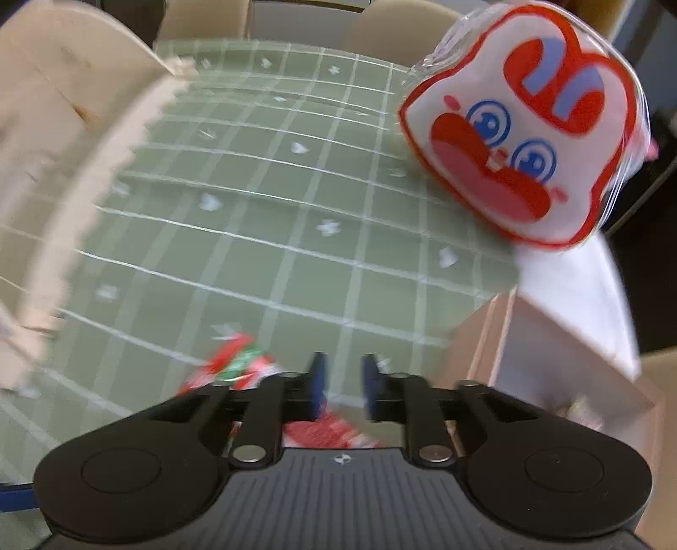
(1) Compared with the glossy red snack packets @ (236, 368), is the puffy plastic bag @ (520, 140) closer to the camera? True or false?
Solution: False.
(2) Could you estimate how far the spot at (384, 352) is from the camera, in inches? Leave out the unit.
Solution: 8.1
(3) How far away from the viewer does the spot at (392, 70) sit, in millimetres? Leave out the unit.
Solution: 371
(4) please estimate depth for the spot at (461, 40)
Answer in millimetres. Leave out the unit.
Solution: 205
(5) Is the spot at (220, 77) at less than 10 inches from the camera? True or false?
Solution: False.
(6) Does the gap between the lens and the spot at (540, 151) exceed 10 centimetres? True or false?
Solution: True.
